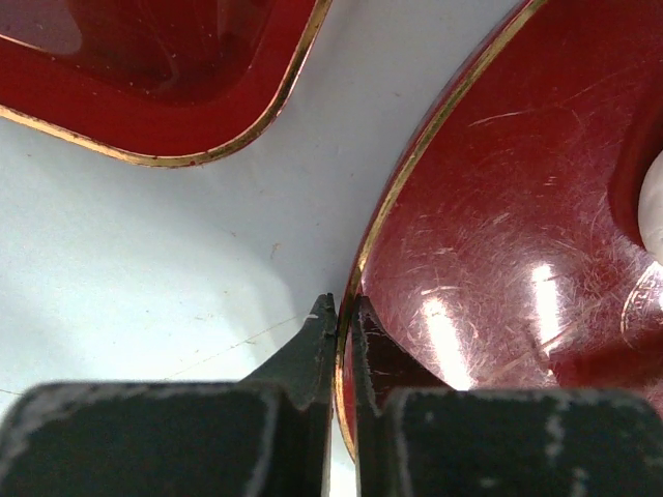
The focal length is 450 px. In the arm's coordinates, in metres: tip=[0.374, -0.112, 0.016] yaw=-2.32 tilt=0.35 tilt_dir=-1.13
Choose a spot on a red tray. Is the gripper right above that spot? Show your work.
Red tray: pixel (154, 80)
Spot straight below the gripper: (344, 296)
Error right in the picture ≈ -0.046 m
Error up in the picture ≈ 0.073 m
Picture right, in the arm's axes = (cos(yaw), sin(yaw)) = (cos(-2.32), sin(-2.32)) = (-0.681, -0.732)
Picture up, in the arm's axes = (-sin(yaw), cos(yaw)) = (0.732, -0.681)
Move = error right × picture right + error up × picture up = -0.046 × (-0.681, -0.732) + 0.073 × (0.732, -0.681) = (0.085, -0.016) m
Target = tip + move = (0.374, -0.112) + (0.085, -0.016) = (0.459, -0.128) m
Distance to move = √(0.085² + (-0.016)²) = 0.086 m
Lined up (within 0.02 m)? 0.086 ≥ 0.02, so no
